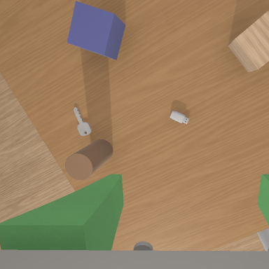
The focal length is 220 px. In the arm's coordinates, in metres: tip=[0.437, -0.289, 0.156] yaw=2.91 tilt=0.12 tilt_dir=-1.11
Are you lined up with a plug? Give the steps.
Plug: at (179, 117)
Going straight down, the gripper lands at: (188, 124)
Offset right in the image ~ -0.013 m
Offset up in the image ~ 0.011 m
Image right, in the arm's axes = (cos(yaw), sin(yaw)) = (cos(2.91), sin(2.91)) = (-0.973, 0.230)
Image up, in the arm's axes = (-sin(yaw), cos(yaw)) = (-0.230, -0.973)
Move = offset right * image right + offset up * image up = -0.013 * (-0.973, 0.230) + 0.011 * (-0.230, -0.973) = (0.010, -0.014) m
New position = tip + move = (0.437, -0.289) + (0.010, -0.014) = (0.447, -0.303) m
Distance to move = sqrt(0.010**2 + (-0.014)**2) = 0.017 m
Lined up (within 0.02 m)? 0.017 < 0.02, so yes
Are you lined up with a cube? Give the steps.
Cube: at (259, 43)
Going straight down, the gripper lands at: (188, 124)
Offset right in the image ~ 0.075 m
Offset up in the image ~ 0.097 m
Image right, in the arm's axes = (cos(yaw), sin(yaw)) = (cos(2.91), sin(2.91)) = (-0.973, 0.230)
Image up, in the arm's axes = (-sin(yaw), cos(yaw)) = (-0.230, -0.973)
Move = offset right * image right + offset up * image up = 0.075 * (-0.973, 0.230) + 0.097 * (-0.230, -0.973) = (-0.095, -0.077) m
New position = tip + move = (0.437, -0.289) + (-0.095, -0.077) = (0.342, -0.366) m
Distance to move = sqrt((-0.095)**2 + (-0.077)**2) = 0.122 m
Lined up (within 0.02 m)? 0.122 >= 0.02, so no
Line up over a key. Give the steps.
Key: at (82, 125)
Going straight down, the gripper lands at: (188, 124)
Offset right in the image ~ -0.152 m
Offset up in the image ~ -0.001 m
Image right, in the arm's axes = (cos(yaw), sin(yaw)) = (cos(2.91), sin(2.91)) = (-0.973, 0.230)
Image up, in the arm's axes = (-sin(yaw), cos(yaw)) = (-0.230, -0.973)
Move = offset right * image right + offset up * image up = -0.152 * (-0.973, 0.230) + (-0.001) * (-0.230, -0.973) = (0.148, -0.034) m
New position = tip + move = (0.437, -0.289) + (0.148, -0.034) = (0.585, -0.323) m
Distance to move = sqrt(0.148**2 + (-0.034)**2) = 0.152 m
Lined up before the move (within 0.02 m)? 0.152 >= 0.02, so no
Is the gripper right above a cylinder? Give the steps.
Cylinder: at (88, 160)
Going straight down, the gripper lands at: (188, 124)
Offset right in the image ~ -0.113 m
Offset up in the image ~ -0.030 m
Image right, in the arm's axes = (cos(yaw), sin(yaw)) = (cos(2.91), sin(2.91)) = (-0.973, 0.230)
Image up, in the arm's axes = (-sin(yaw), cos(yaw)) = (-0.230, -0.973)
Move = offset right * image right + offset up * image up = -0.113 * (-0.973, 0.230) + (-0.030) * (-0.230, -0.973) = (0.117, 0.003) m
New position = tip + move = (0.437, -0.289) + (0.117, 0.003) = (0.554, -0.286) m
Distance to move = sqrt(0.117**2 + 0.003**2) = 0.117 m
Lined up (within 0.02 m)? 0.117 >= 0.02, so no
